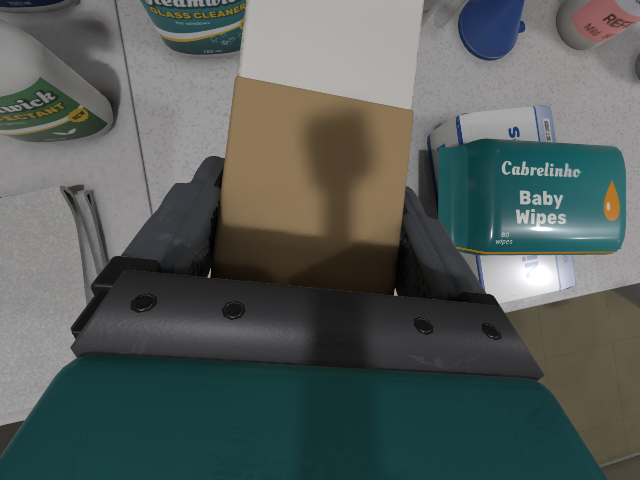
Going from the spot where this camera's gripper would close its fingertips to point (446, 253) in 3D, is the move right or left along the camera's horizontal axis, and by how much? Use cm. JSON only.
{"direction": "right", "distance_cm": 5.3}

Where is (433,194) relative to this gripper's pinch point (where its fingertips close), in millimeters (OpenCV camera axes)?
(154, -36, 223)

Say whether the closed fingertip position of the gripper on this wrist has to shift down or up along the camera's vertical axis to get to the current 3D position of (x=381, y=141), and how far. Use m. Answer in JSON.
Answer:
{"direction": "up", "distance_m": 0.020}

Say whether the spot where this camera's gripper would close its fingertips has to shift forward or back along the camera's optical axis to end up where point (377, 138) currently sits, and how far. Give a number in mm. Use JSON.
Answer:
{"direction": "back", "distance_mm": 27}

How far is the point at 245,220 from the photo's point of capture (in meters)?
0.12

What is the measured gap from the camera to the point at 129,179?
32.0cm

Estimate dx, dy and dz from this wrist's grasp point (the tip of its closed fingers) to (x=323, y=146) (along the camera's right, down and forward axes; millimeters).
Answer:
(7, -16, -30)

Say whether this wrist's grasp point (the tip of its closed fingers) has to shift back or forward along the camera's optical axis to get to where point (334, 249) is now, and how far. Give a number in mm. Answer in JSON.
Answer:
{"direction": "back", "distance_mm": 30}

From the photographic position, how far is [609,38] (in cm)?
38.4

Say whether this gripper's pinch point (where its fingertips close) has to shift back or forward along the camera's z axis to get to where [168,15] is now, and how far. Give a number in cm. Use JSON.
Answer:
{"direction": "forward", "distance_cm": 11.2}

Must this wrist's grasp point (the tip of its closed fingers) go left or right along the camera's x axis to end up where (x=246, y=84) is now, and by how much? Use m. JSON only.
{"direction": "left", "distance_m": 0.025}

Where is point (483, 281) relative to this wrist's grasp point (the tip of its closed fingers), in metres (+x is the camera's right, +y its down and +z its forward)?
(0.185, 0.069, 0.161)

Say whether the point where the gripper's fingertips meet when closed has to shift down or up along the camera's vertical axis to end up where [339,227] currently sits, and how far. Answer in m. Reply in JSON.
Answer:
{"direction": "down", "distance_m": 0.018}

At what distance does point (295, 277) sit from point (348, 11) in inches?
4.61

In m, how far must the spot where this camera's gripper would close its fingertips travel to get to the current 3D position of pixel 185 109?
0.27

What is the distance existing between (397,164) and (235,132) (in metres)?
0.07

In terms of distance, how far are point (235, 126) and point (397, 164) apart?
0.07 m

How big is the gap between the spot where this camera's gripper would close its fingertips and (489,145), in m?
0.20

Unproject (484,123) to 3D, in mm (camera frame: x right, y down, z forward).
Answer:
(181, -128, 313)

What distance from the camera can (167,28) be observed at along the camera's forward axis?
281 mm
